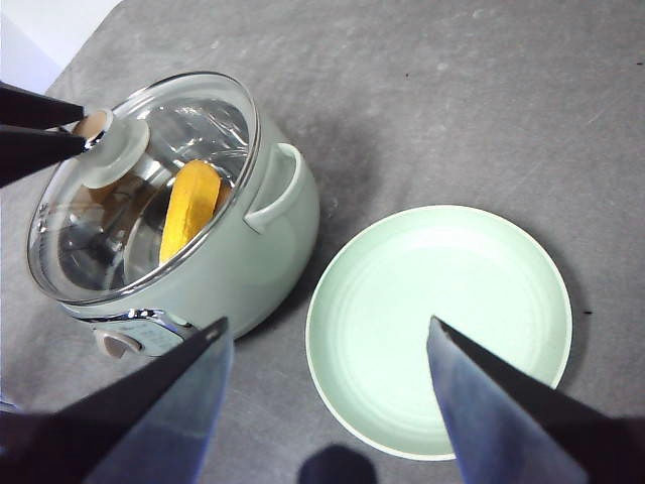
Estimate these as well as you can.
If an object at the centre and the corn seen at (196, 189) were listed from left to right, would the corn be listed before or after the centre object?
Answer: before
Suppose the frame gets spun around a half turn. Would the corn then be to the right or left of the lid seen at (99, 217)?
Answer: left
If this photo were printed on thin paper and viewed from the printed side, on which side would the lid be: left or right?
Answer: left
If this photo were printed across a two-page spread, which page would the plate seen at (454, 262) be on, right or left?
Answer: right
